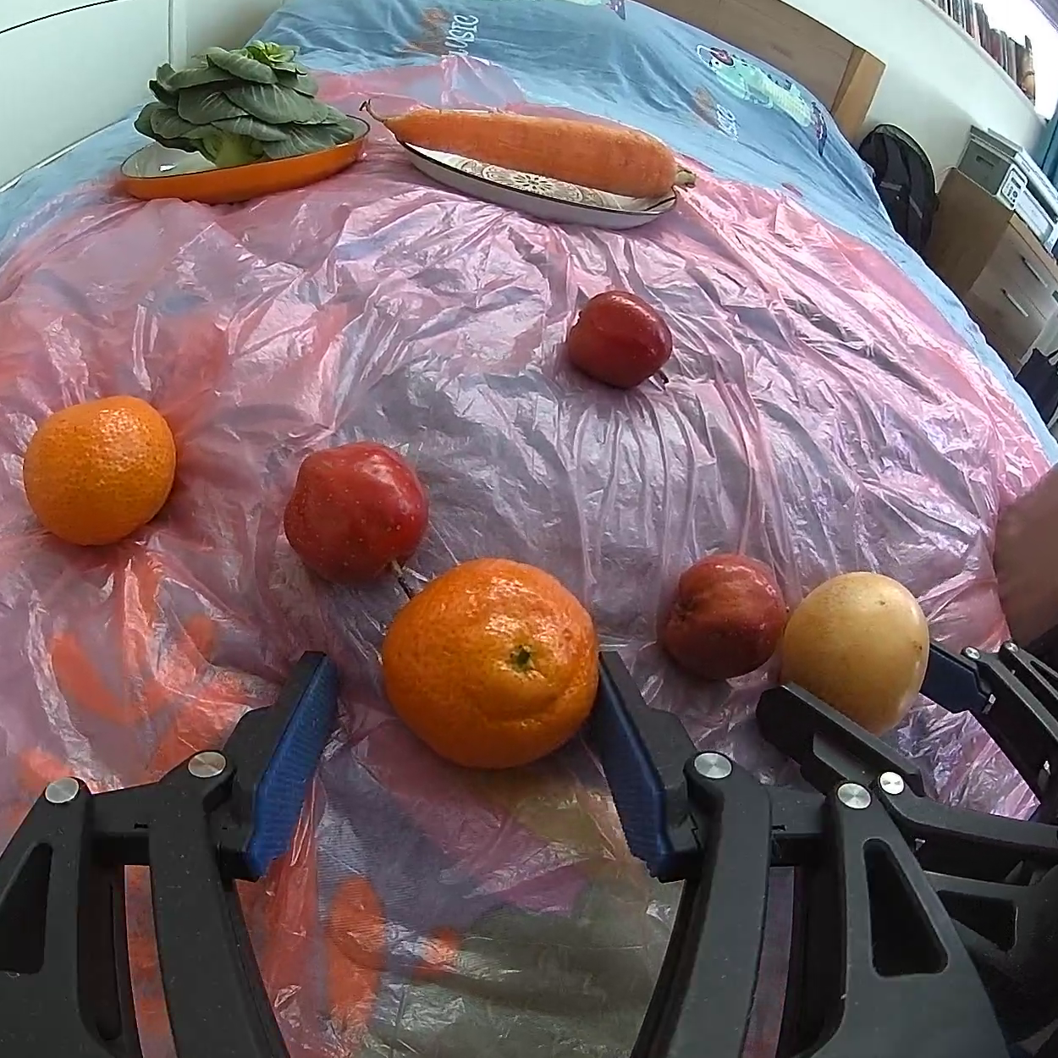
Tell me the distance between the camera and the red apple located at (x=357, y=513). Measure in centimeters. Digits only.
10.8
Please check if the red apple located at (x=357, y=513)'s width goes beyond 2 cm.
yes
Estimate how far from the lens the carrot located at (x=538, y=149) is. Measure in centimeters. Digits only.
24.6
